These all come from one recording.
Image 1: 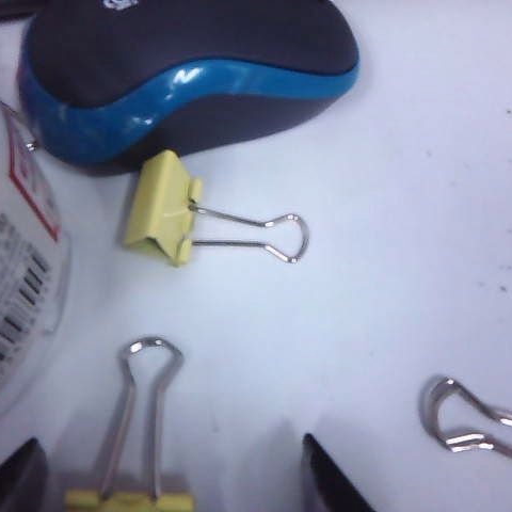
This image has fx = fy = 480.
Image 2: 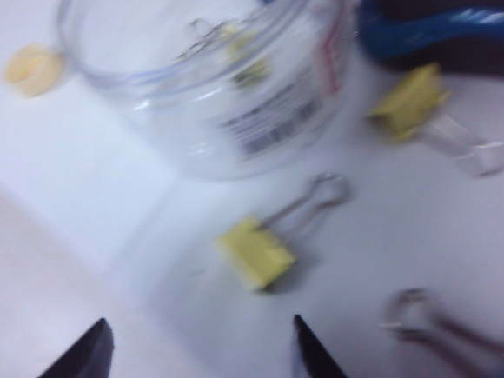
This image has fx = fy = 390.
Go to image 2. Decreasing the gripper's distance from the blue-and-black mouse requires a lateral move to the right.
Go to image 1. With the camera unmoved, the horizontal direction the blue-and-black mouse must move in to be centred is right.
